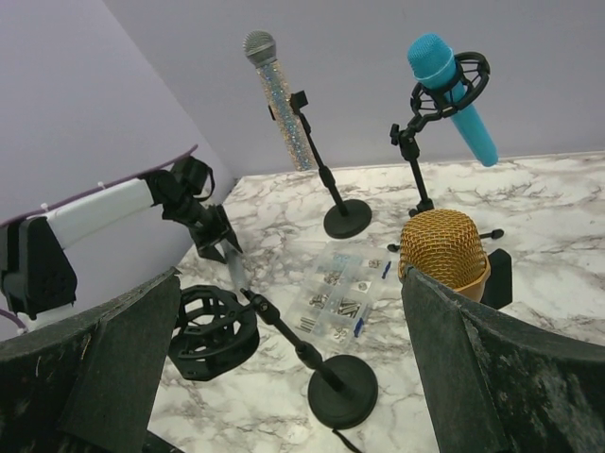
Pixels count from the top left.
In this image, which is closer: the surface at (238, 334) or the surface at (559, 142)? the surface at (238, 334)
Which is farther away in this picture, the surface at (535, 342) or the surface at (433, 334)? the surface at (433, 334)
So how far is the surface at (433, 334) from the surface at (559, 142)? approximately 764 mm
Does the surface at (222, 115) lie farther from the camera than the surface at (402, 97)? yes
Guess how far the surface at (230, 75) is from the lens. approximately 903 mm
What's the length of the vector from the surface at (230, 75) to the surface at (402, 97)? approximately 420 mm
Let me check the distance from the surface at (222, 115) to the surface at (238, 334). approximately 808 mm
